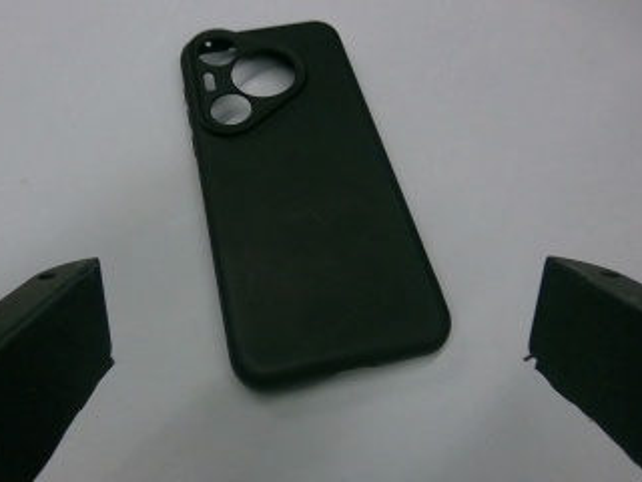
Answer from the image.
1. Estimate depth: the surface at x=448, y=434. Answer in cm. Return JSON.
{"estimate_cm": 14.8}
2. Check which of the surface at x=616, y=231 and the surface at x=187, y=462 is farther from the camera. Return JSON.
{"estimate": "surface at x=616, y=231"}
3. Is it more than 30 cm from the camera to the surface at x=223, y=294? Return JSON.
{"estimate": false}
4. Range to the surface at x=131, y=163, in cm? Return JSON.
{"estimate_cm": 18.3}
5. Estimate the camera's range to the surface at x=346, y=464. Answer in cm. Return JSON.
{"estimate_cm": 14.0}
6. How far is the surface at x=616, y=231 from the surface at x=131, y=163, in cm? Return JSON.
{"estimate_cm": 20.6}
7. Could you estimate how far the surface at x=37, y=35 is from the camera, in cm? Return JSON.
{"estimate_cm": 21.3}
